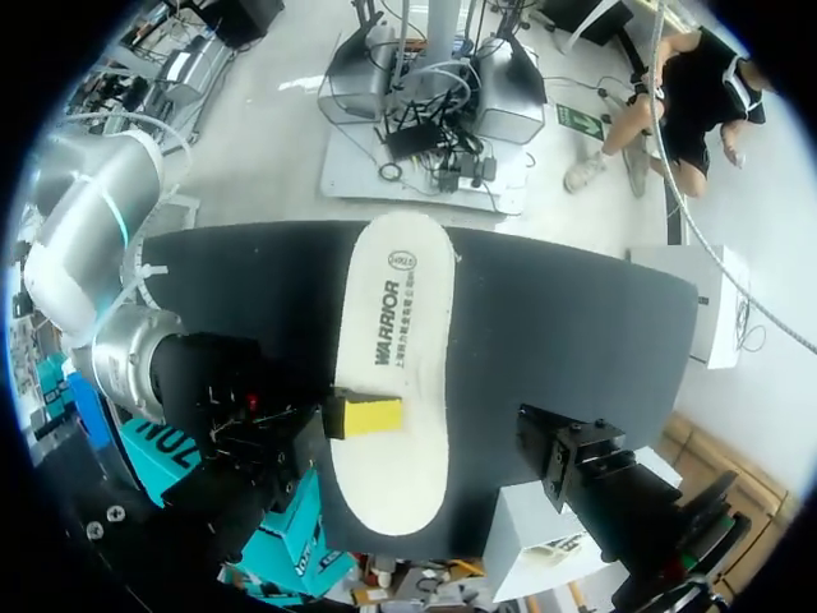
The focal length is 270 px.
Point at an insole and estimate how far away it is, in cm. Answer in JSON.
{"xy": [392, 473], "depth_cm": 16.8}
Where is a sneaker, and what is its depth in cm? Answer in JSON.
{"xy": [589, 169], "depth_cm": 90.8}
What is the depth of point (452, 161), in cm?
85.6
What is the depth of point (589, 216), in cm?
102.3
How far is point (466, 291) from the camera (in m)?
0.332
